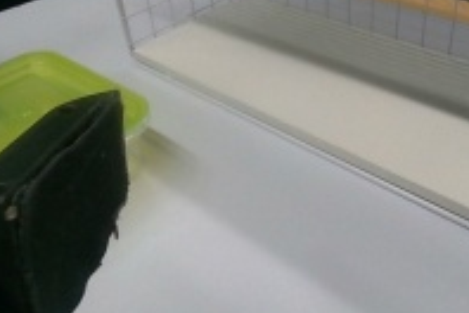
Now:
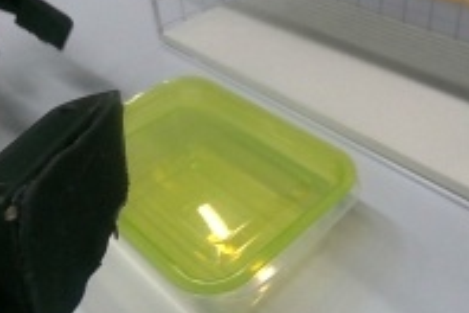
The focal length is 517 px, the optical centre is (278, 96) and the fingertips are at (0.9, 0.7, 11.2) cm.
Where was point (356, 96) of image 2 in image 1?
[325, 106]
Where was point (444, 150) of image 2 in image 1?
[411, 156]
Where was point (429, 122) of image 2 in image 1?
[397, 129]
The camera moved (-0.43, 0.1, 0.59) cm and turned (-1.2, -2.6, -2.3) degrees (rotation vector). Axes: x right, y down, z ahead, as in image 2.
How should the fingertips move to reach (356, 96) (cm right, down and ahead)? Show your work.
In image 1: (325, 106)
Lens distortion: small
Without the rotation = (325, 106) rotated by (1.2, 2.6, 2.3) degrees = (349, 98)
Shift in x = 349 − 356 = -7 px, too small to triangulate
Depth by eye ≈ 37.6 cm
Right of the camera = (x − centre x) × depth ÷ focal length = (356 − 278) × 37.6 ÷ 517 = 5.7 cm
Down from the camera = (y − centre y) × depth ÷ focal length = (96 − 96) × 37.6 ÷ 517 = 0.0 cm
Offset = (right, down, depth) − fingertips = (5.7, 0.0, 37.6) − (0.9, 0.7, 11.2) = (4.8, -0.7, 26.4) cm
Would the fingertips close on that exact spot? no
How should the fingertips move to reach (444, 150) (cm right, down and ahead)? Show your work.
In image 1: (411, 156)
Lens distortion: small
Without the rotation = (411, 156) rotated by (1.2, 2.6, 2.3) degrees = (434, 152)
Shift in x = 434 − 444 = -10 px
Pixels from centre = 434 − 278 = 156 px
Depth = (focal length × move right − pixels from centre × move ahead) ÷ shift = (517 × (-0.43) − 156 × 0.59) ÷ (-10) = (-222.31 − 92.04) ÷ (-10) = -314.35 ÷ (-10) = 31.4 cm
Right of the camera = (x − centre x) × depth ÷ focal length = (444 − 278) × 31.4 ÷ 517 = 10.1 cm
Down from the camera = (y − centre y) × depth ÷ focal length = (150 − 96) × 31.4 ÷ 517 = 3.3 cm
Offset = (right, down, depth) − fingertips = (10.1, 3.3, 31.4) − (0.9, 0.7, 11.2) = (9.2, 2.6, 20.2) cm
Would the fingertips close on that exact spot? no
